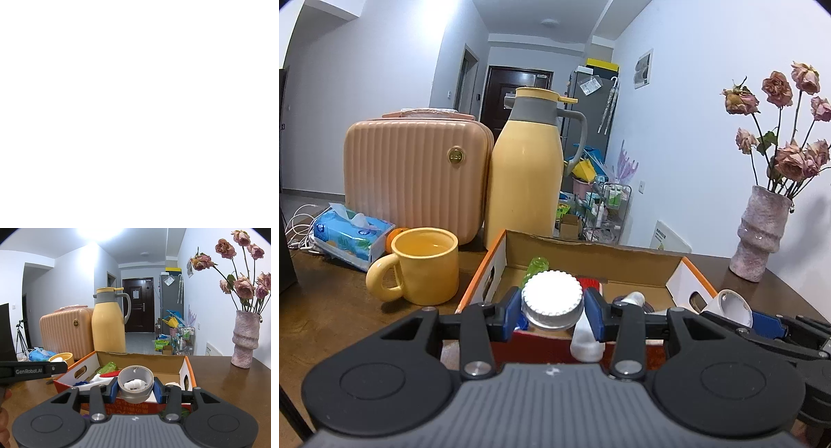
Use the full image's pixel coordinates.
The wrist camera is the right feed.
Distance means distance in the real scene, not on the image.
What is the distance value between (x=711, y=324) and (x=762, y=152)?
0.558 metres

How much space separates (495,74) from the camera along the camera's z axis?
12.899ft

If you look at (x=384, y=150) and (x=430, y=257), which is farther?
(x=384, y=150)

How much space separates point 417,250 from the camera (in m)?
0.350

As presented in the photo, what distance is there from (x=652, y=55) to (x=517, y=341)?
230.3cm

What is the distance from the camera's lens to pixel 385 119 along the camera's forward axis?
37.0cm

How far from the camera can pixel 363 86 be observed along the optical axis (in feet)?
6.383

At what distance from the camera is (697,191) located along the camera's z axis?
1158mm

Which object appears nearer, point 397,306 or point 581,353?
point 581,353

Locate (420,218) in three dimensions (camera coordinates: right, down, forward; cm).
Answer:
(-24.6, -2.3, 42.8)

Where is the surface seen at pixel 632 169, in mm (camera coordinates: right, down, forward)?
(657, -511, 2071)

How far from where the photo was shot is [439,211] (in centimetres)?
42.8

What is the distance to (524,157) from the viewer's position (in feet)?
1.374

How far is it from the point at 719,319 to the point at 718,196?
1.066 metres

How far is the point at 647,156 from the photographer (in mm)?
1778

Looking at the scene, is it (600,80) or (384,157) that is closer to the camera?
(384,157)

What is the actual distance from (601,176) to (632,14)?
195.0 cm
